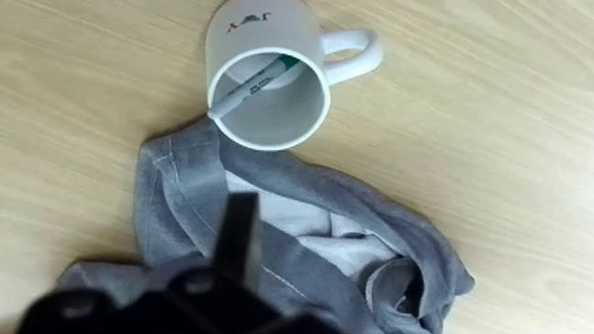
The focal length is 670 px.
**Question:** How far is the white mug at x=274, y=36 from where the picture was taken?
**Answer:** Roughly 0.483m

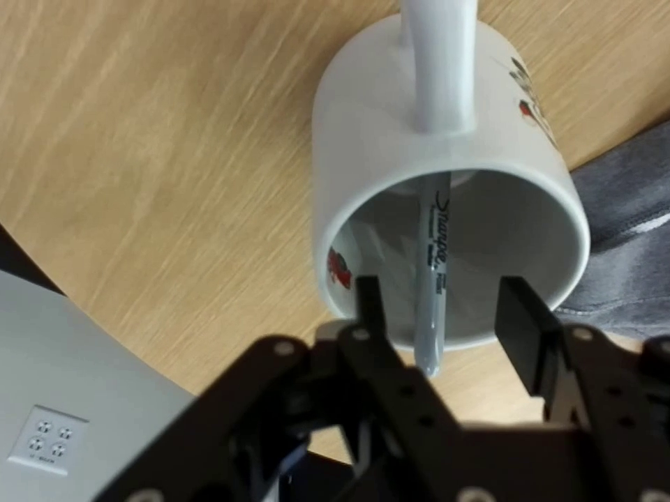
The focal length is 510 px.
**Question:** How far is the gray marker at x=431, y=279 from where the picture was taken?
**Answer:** Roughly 0.188m

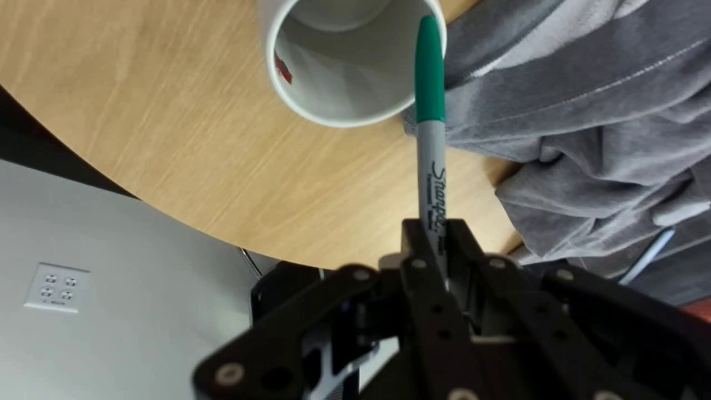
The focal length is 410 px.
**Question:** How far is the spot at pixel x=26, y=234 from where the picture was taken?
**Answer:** Roughly 1.144m

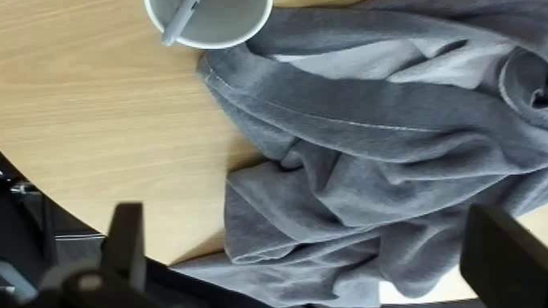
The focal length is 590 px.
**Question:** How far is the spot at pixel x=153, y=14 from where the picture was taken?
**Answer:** Roughly 0.408m

